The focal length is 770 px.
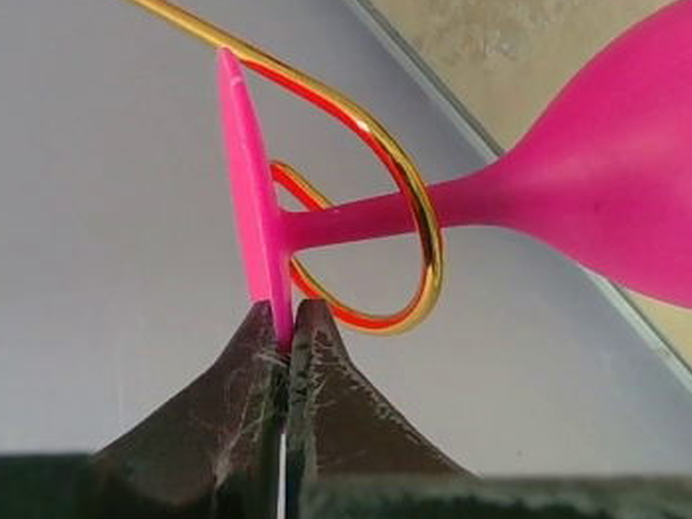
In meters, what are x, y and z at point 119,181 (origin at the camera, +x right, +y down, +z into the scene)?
(-0.135, -0.047, 0.455)

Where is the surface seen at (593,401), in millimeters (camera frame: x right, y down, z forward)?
(152, 86, 483)

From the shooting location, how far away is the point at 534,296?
507 millimetres

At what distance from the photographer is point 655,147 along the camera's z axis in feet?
0.461

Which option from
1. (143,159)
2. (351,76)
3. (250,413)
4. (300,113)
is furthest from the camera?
(351,76)

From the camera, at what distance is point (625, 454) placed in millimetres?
472

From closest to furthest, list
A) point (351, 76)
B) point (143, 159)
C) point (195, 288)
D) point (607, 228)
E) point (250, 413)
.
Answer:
1. point (250, 413)
2. point (607, 228)
3. point (195, 288)
4. point (143, 159)
5. point (351, 76)

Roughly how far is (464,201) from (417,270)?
1.120 ft

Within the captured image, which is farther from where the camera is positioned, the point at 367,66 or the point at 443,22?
the point at 367,66

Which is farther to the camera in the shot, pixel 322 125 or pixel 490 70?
pixel 322 125

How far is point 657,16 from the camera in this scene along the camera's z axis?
0.159m

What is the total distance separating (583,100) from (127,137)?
0.372 m

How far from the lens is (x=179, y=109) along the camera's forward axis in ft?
1.635

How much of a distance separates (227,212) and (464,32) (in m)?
0.187

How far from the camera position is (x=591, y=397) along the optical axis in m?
0.485

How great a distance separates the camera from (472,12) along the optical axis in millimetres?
467

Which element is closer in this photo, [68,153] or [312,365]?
[312,365]

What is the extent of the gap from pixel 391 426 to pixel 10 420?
32.9 cm

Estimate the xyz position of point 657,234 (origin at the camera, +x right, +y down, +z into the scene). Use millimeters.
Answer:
(58, -5, 145)

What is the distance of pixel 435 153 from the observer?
0.543 meters

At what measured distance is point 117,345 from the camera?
0.404m

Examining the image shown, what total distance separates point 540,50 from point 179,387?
0.276 metres

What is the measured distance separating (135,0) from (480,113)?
352 millimetres
